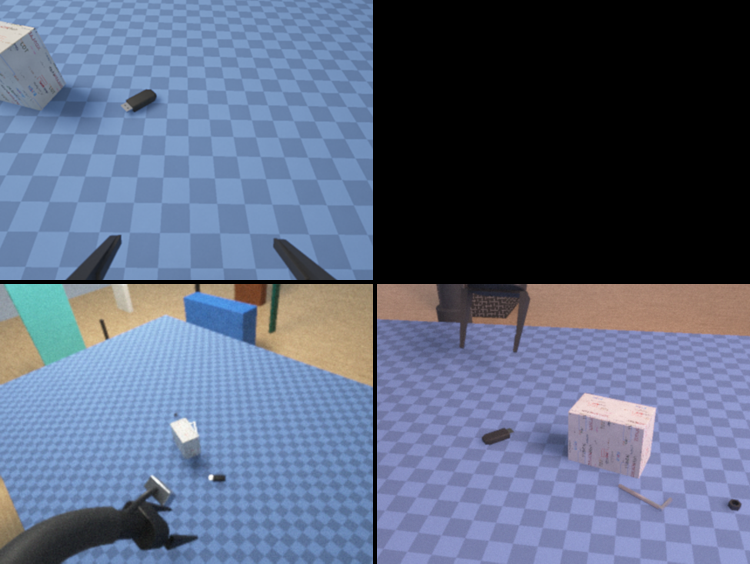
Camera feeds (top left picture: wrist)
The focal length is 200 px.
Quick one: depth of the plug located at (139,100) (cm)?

About 26.3 centimetres

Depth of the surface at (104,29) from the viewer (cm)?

About 38.0 centimetres

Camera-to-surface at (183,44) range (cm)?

About 36.1 centimetres

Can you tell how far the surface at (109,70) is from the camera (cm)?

About 31.2 centimetres

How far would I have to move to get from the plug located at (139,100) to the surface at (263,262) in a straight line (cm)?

About 21.8 centimetres

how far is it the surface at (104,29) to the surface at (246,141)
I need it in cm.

About 33.2 centimetres

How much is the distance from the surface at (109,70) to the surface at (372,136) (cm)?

About 36.6 centimetres

